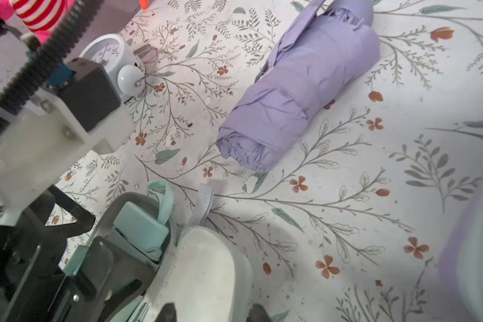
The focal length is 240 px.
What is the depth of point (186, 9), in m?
0.380
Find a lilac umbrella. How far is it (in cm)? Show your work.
Location: (325, 51)
Edge pixels: (270, 53), (324, 105)
Size in the image = sqrt((324 - 270)^2 + (105 - 53)^2) = 75 px
Real size: about 6.4 cm
Depth = focal length * real size / size in the image = 240 * 6.4 / 75 = 20.5 cm
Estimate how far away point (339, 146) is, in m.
0.200
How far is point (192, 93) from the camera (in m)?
0.296
